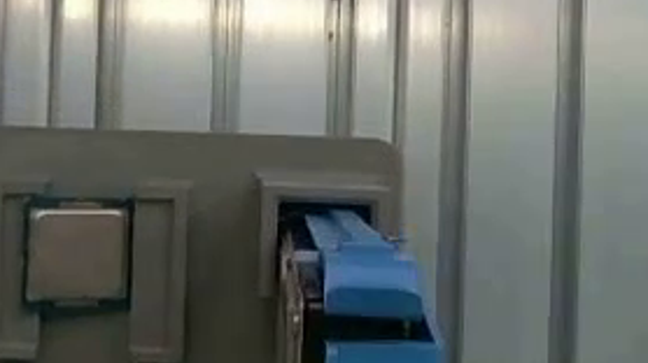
How wide is the small grey chip-like square near x=78, y=243, so I know how far to open the claw (millimetres)? Answer in a sentence.

The width of the small grey chip-like square near x=78, y=243 is 31 mm.

distance from camera to the small grey chip-like square near x=78, y=243 (millimetres)? Answer in a sentence.

In this image, the depth of the small grey chip-like square near x=78, y=243 is roughly 301 mm.

